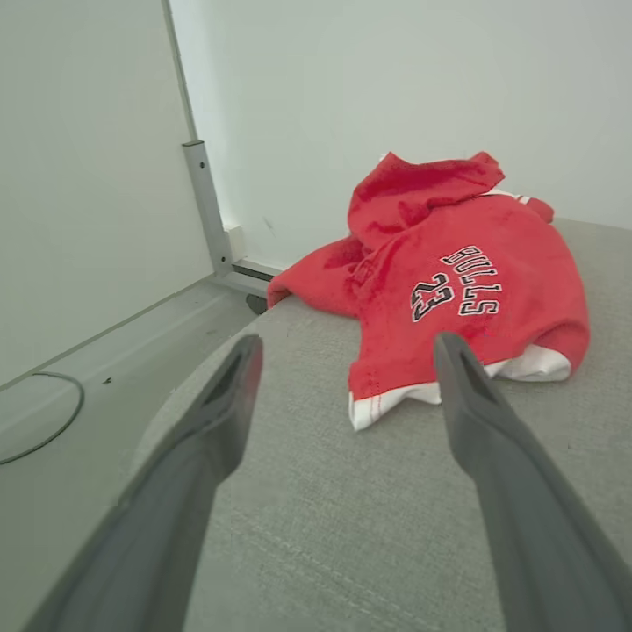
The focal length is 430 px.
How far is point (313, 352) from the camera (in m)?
0.315
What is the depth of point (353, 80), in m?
0.756
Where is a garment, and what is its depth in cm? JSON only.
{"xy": [458, 281], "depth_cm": 27.4}
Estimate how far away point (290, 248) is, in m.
1.035
